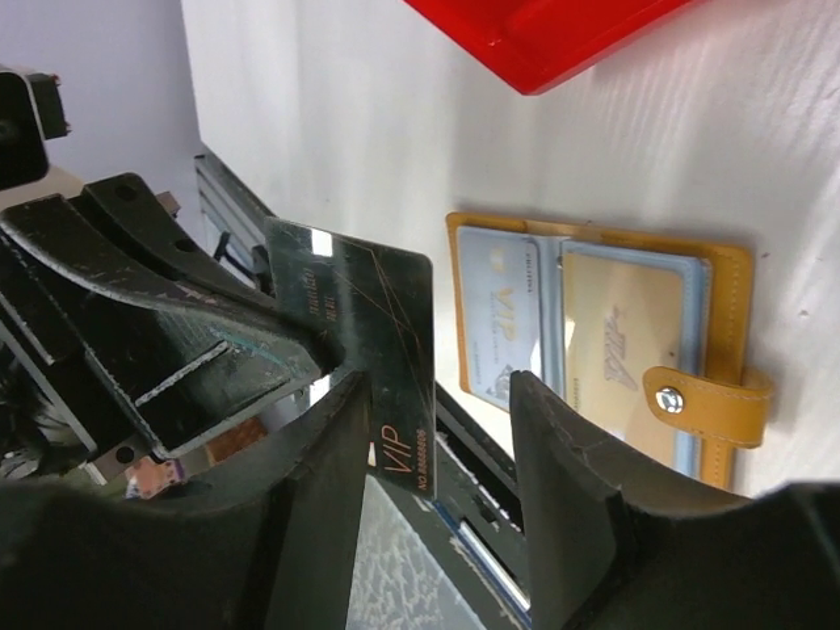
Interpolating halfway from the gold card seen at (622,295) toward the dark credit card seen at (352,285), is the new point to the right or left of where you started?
left
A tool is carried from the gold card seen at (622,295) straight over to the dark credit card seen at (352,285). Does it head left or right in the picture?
left
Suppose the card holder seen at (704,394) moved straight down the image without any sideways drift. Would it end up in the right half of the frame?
yes
